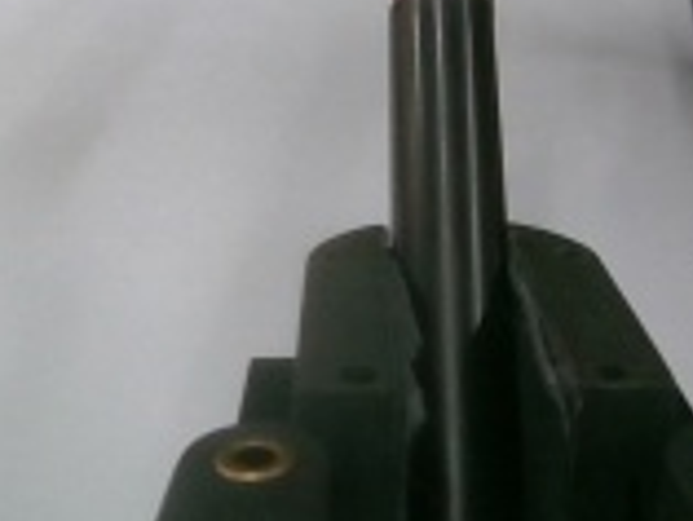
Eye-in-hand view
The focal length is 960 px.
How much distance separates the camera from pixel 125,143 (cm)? Maybe 30.7 cm.
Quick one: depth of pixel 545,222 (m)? Pixel 545,222 sits about 0.302 m away.
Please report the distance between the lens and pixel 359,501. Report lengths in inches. That's 2.8 in.
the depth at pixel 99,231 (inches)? About 10.8 in from the camera.
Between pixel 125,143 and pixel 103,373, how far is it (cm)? ~9.6 cm
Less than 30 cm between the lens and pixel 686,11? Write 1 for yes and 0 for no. 0
